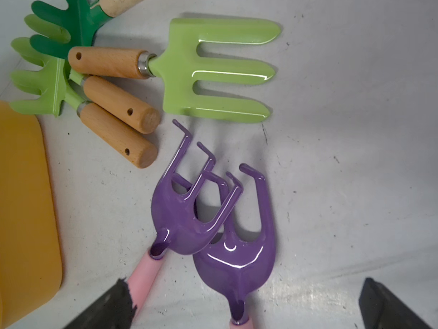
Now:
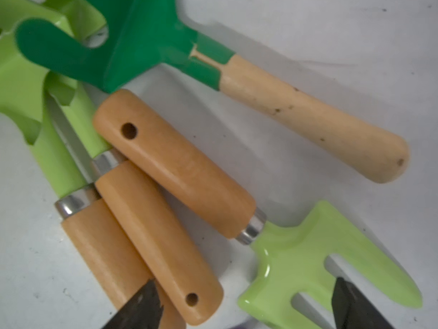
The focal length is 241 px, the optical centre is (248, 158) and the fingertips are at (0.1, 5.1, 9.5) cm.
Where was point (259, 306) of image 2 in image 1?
[174, 104]
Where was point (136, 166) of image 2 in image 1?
[95, 76]
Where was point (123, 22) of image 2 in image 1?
[79, 28]
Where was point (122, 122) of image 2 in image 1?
[75, 53]
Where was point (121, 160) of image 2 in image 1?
[88, 76]
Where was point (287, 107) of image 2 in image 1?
out of view
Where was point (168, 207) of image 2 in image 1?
[114, 84]
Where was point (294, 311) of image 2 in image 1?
[198, 96]
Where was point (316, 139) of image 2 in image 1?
out of view
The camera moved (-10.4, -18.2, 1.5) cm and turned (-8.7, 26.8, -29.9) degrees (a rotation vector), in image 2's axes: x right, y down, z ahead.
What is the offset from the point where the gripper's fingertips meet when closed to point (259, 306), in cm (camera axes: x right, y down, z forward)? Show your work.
In image 1: (174, 104)
Lens distortion: small
With the camera's turn undone = (174, 104) rotated by (8.7, -26.8, 29.9) degrees = (81, -34)
Disparity in y = -34 − 306 = -340 px
Pixels from centre = -34 − 158 = -192 px
Depth = (focal length × move down − pixels from centre × move ahead) ÷ disparity = (241 × (-18.2) − (-192) × 1.5) ÷ (-340) = (-4386.2 − (-288)) ÷ (-340) = -4098.2 ÷ (-340) = 12.1 cm
Right of the camera ≈ 0.6 cm
Down from the camera ≈ 7.0 cm
From the fingertips = (right, down, depth) − fingertips = (0.6, 7.0, 12.1) − (0.1, 5.1, 9.5) = (0.5, 1.9, 2.6) cm
Between the fingers? no
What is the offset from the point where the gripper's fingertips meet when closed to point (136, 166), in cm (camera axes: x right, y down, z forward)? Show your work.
In image 1: (95, 76)
Lens distortion: small
With the camera's turn undone = (95, 76) rotated by (8.7, -26.8, 29.9) degrees = (-43, -187)
Disparity in y = -187 − 166 = -353 px
Pixels from centre = -187 − 158 = -345 px
Depth = (focal length × move down − pixels from centre × move ahead) ÷ disparity = (241 × (-18.2) − (-345) × 1.5) ÷ (-353) = (-4386.2 − (-517.5)) ÷ (-353) = -3868.7 ÷ (-353) = 11.0 cm
Right of the camera = (x − centre x) × depth ÷ focal length = (136 − 248) × 11.0 ÷ 241 = -5.1 cm
Down from the camera = (y − centre y) × depth ÷ focal length = (166 − 158) × 11.0 ÷ 241 = 0.4 cm
From the fingertips = (right, down, depth) − fingertips = (-5.1, 0.4, 11.0) − (0.1, 5.1, 9.5) = (-5.2, -4.7, 1.5) cm
Between the fingers? no
